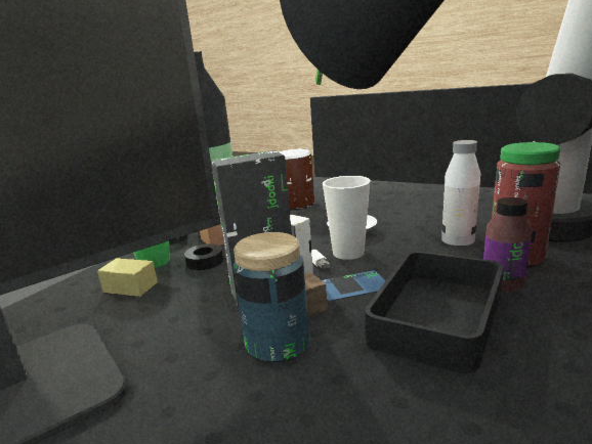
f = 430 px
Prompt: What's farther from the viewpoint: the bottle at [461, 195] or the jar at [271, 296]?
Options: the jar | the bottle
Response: the bottle

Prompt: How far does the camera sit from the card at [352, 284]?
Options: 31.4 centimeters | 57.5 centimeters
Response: 57.5 centimeters

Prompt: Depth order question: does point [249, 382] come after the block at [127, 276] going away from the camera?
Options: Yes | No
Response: No

